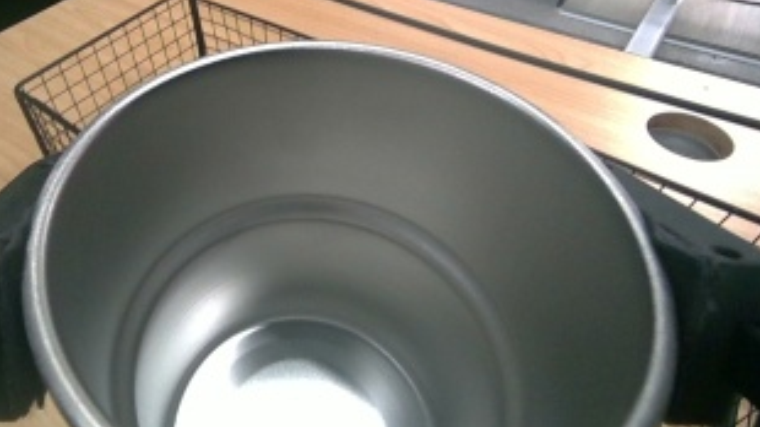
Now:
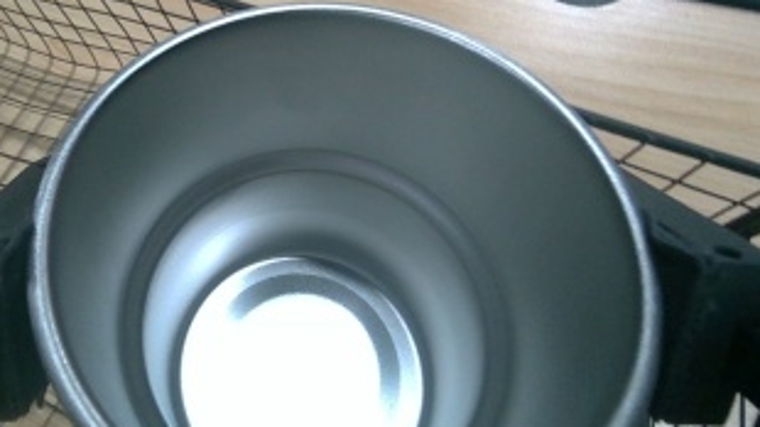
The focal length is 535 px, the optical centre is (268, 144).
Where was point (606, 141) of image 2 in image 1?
hidden
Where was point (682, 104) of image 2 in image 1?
out of view
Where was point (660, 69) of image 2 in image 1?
[752, 209]
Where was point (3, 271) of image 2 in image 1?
on the gripper
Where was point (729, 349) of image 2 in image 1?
on the gripper
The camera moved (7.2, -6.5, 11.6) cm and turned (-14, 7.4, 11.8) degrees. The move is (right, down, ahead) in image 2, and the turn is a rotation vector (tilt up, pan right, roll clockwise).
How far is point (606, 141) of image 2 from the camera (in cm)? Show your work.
Match in image 1: hidden, so can't triangulate
Depth by eye: about 21.0 cm
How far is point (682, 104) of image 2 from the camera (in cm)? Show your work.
Match in image 1: out of view, so can't triangulate
Depth by eye: about 21.3 cm
